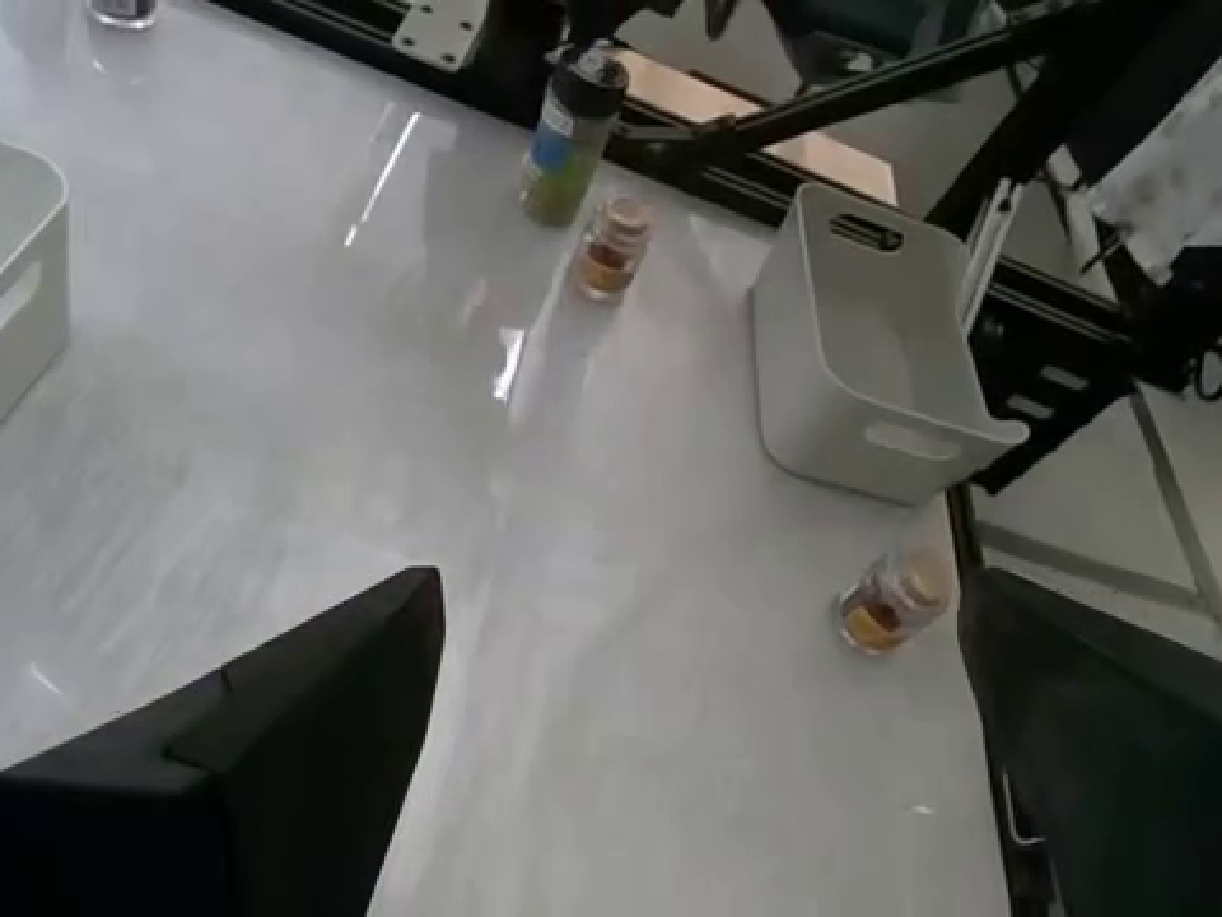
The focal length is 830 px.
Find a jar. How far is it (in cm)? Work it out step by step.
Pixel: (614, 240)
Edges: (594, 299), (628, 197)
Size in pixels = sqrt((628 - 594)^2 + (299 - 197)^2) = 108 px
True size: about 6.5 cm
Distance from the camera = focal length * true size / size in pixels = 830 * 6.5 / 108 = 50.0 cm
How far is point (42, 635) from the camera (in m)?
0.306
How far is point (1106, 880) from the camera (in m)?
0.078
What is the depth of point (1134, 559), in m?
1.658
